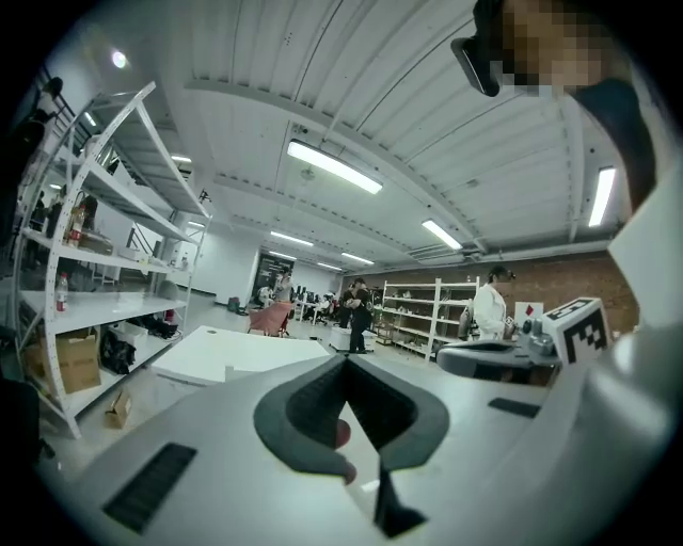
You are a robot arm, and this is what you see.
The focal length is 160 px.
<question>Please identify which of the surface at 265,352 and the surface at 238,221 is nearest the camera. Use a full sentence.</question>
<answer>In the depth comparison of the surface at 265,352 and the surface at 238,221, the closer one is the surface at 265,352.</answer>
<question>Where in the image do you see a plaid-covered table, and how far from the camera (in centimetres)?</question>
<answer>This image doesn't seem to have a plaid-covered table in it.</answer>
